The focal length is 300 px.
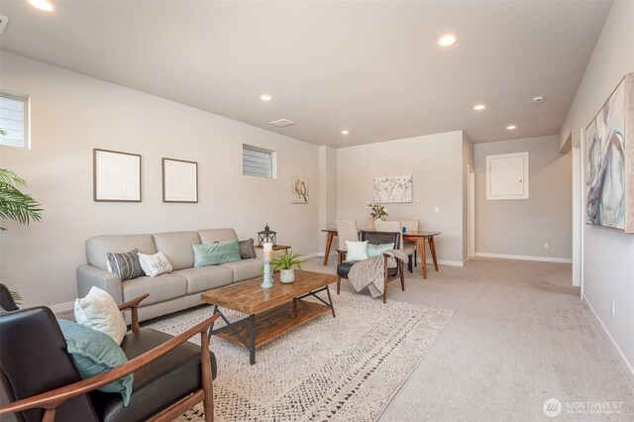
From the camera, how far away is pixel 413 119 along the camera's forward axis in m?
5.07

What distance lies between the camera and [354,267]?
12.4ft

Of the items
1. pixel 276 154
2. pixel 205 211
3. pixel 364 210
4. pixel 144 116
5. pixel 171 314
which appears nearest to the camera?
pixel 171 314

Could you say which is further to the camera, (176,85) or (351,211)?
(351,211)

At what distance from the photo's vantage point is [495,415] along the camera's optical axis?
1.64 m

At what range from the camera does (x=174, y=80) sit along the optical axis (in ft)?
11.6

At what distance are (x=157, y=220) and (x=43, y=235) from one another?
1151mm

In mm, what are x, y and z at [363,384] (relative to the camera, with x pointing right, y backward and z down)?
(293, -1924, 1107)

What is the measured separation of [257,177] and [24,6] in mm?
3526

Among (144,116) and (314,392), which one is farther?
(144,116)

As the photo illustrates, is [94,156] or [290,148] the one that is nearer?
[94,156]

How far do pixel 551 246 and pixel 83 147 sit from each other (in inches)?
317

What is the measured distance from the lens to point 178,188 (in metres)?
4.25

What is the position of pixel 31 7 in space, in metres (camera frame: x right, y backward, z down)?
(-2.14, -2.26, -1.52)

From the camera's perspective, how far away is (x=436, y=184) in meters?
6.11

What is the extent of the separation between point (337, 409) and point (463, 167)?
5.32m

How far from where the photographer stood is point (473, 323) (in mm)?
2943

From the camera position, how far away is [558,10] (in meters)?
2.28

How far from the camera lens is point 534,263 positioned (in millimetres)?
5926

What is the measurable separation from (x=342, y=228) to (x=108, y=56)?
4.12 meters

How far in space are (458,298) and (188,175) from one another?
3.99 metres

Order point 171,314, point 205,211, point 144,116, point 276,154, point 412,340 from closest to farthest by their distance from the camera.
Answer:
point 412,340, point 171,314, point 144,116, point 205,211, point 276,154

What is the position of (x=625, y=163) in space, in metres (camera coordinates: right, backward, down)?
(1.88, -1.84, -0.29)
